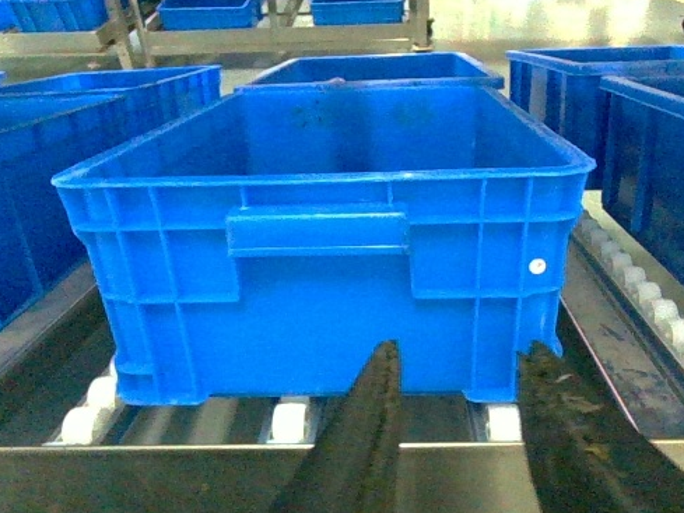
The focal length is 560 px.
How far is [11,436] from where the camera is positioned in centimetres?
41.6

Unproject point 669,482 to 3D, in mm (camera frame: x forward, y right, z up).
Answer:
(61, 38, -26)

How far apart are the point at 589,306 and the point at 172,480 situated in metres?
0.339

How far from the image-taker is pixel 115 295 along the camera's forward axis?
363 mm

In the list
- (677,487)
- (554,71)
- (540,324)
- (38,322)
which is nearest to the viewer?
(677,487)

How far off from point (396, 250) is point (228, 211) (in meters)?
0.098

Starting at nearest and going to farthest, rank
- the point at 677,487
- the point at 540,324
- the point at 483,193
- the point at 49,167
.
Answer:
the point at 677,487, the point at 483,193, the point at 540,324, the point at 49,167

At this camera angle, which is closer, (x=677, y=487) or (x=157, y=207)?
(x=677, y=487)

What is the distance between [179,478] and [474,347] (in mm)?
197

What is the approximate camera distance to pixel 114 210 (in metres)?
0.331

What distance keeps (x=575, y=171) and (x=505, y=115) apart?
247mm

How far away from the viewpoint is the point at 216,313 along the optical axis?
0.358 m

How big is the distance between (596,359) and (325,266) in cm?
20.4

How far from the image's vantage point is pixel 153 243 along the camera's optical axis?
13.39 inches

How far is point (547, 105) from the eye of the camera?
870 millimetres

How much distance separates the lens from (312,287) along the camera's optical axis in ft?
1.128

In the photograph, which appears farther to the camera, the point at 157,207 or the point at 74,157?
the point at 74,157

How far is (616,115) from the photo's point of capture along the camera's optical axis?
0.664 metres

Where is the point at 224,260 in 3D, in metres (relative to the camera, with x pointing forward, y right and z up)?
(0.339, -0.070, -0.003)

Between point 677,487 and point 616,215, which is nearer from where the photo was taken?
point 677,487

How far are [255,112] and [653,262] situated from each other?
1.713ft

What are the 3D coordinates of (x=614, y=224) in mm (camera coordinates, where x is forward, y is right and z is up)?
(737, 372, 44)

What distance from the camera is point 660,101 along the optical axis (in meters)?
0.528
